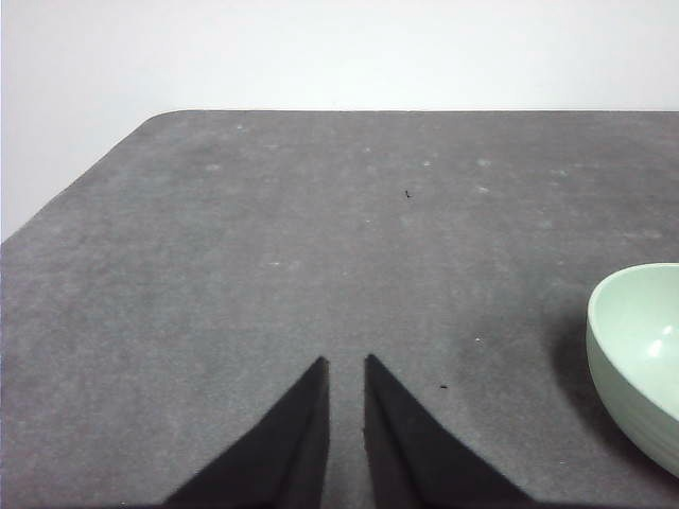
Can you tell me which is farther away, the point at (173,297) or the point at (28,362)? The point at (173,297).
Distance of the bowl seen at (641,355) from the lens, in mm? 267 millimetres.
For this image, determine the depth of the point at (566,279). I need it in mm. 357 millimetres.
